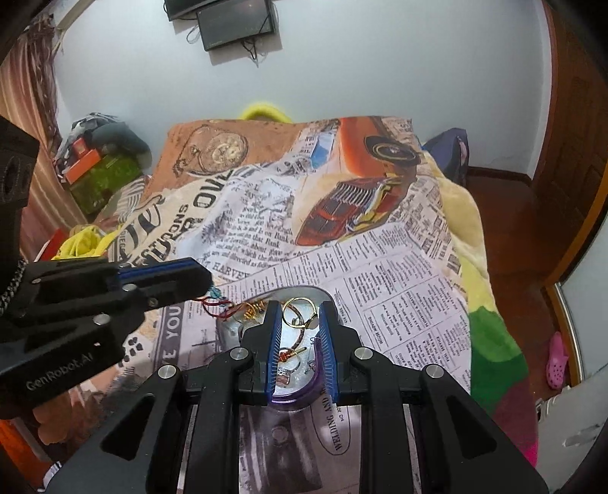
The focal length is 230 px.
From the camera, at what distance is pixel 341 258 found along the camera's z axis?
25.3 centimetres

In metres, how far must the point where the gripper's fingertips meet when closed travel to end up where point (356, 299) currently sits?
0.102

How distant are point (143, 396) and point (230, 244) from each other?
9.63 inches

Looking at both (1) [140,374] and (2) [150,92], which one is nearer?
(1) [140,374]

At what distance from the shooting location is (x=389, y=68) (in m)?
0.918

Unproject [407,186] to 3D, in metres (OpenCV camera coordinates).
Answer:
(0.183, -0.107, 0.346)

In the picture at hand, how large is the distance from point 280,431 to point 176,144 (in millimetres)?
716

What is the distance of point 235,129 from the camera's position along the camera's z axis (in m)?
0.586

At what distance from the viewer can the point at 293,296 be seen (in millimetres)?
203

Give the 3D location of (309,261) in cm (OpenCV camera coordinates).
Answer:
(1.5, 1.1, 25.8)

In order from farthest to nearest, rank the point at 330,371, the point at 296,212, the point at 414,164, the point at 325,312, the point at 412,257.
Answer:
the point at 414,164
the point at 296,212
the point at 412,257
the point at 325,312
the point at 330,371

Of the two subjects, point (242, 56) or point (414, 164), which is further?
point (242, 56)

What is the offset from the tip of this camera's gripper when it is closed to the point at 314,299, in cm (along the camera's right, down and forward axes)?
(1.4, 0.4, 6.6)

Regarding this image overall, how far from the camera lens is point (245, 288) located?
0.252 meters

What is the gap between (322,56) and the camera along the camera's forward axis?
922mm

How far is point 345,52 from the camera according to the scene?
890mm

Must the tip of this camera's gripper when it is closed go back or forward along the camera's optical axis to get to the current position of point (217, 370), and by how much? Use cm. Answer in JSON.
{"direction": "back", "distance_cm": 6.0}

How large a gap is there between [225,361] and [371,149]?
0.575 metres

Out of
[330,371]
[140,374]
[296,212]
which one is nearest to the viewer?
[330,371]

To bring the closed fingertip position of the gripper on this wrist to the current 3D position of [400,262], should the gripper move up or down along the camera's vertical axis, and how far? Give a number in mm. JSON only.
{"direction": "up", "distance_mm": 24}

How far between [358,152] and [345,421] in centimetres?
54.8

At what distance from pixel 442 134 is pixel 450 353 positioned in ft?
4.514

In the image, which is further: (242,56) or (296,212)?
(242,56)

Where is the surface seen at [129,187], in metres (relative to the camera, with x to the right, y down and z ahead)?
(-0.834, -0.321, 0.927)

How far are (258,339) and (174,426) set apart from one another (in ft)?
0.165

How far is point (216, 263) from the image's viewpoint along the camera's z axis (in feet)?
0.897

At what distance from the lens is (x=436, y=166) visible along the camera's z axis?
473 mm
